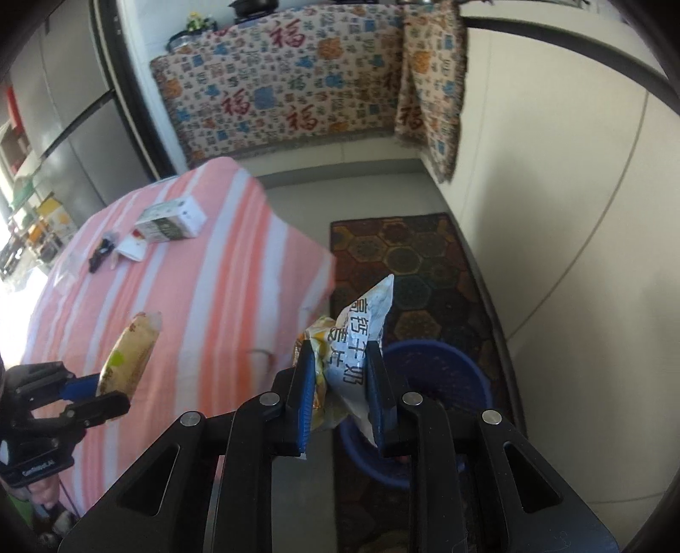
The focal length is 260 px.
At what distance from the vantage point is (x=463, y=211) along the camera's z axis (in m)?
0.73

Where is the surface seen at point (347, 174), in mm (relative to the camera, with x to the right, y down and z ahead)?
(47, -489, 1127)

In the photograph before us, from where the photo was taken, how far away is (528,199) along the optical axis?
40.1 cm

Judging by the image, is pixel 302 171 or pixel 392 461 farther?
pixel 302 171

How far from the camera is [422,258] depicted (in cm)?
84.0

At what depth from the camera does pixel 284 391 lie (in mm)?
79

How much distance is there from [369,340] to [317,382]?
0.03 m

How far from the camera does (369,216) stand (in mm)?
986

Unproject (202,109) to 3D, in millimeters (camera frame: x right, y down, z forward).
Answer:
(-532, -681, 771)

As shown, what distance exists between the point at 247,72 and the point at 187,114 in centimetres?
30.9

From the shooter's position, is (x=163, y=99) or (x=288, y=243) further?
(x=163, y=99)

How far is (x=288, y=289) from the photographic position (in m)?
0.30

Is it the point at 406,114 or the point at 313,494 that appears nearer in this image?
the point at 313,494

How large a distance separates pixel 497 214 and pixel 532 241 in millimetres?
150

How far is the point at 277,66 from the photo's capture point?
2.226ft

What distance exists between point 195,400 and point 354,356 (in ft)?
0.57

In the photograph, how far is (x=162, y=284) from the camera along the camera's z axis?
0.28 metres
